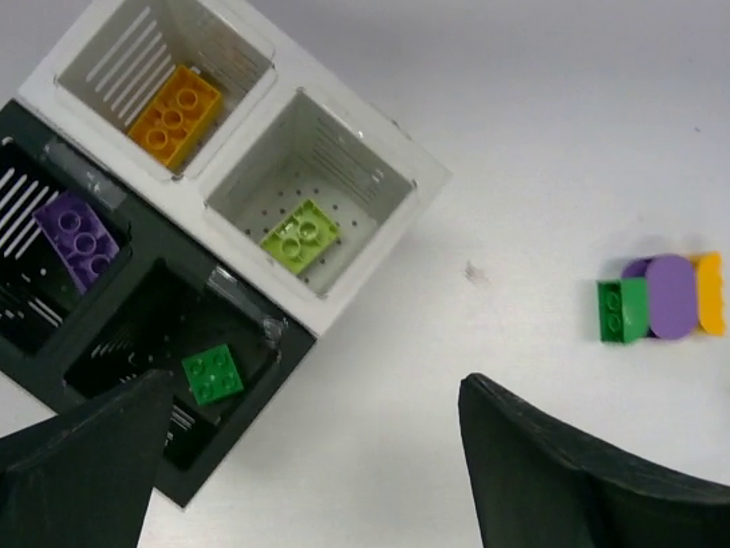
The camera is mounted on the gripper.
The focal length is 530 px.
Query: If you stood in front of the camera, facing it, which way, left or right, would you turn your head to look straight at the dark green brick at column 214, row 373?
(1) right
(2) left
Result: 1
Query: If a vertical line swept across the image from left to right, which would it hit last: the lime brick at column 300, row 237 or the orange brick at column 176, row 114?
(1) the orange brick
(2) the lime brick
Result: 2
Query: To approach the lime brick at column 300, row 237 from the side away from the purple brick at column 78, row 239, do I come in from the right or left, in the camera view?
(1) left
(2) right
Result: 2
Query: In a selfie-style mirrored version of this photo, is the purple brick at column 78, row 239 on the right side?
(1) no
(2) yes
Result: 2
Query: Does moving the dark green brick at column 214, row 373 to the image centre require increasing its x-coordinate?
(1) yes
(2) no
Result: 1
